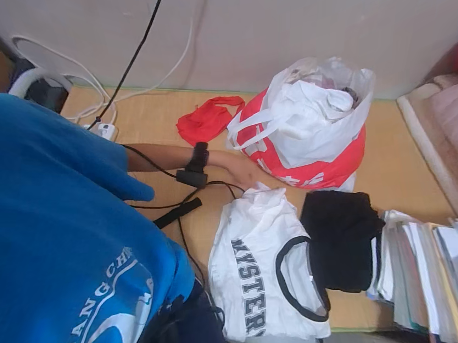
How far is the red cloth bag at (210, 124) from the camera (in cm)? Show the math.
Edges: (181, 137), (242, 98)
True size ≈ 26.5 cm
Size in pixels = sqrt((242 - 181)^2 + (137 - 98)^2) = 72 px
Focal length ≈ 210 px
Distance = focal length * true size / size in pixels = 210 * 26.5 / 72 = 77.3 cm
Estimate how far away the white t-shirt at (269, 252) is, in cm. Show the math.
Edges: (259, 182), (309, 339)
True size ≈ 42.8 cm
Size in pixels = sqrt((309 - 259)^2 + (339 - 182)^2) = 165 px
Distance = focal length * true size / size in pixels = 210 * 42.8 / 165 = 54.5 cm
